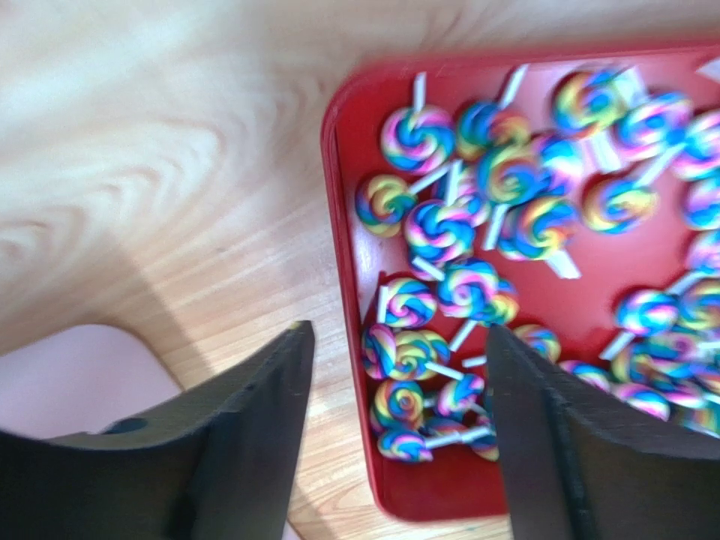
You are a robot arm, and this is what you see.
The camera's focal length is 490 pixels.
Of the pink bin @ (51, 377) and the point at (171, 364), which lies nearer to the camera?
Answer: The pink bin @ (51, 377).
Please tell me the depth of the point at (66, 334) as seen from the camera.
Answer: 22.3 centimetres.
Say how far the point at (52, 150) is from the point at (66, 334).
Answer: 7.9 centimetres.
whats closer to the camera the point at (457, 73) or the point at (142, 402)
Answer: The point at (457, 73).
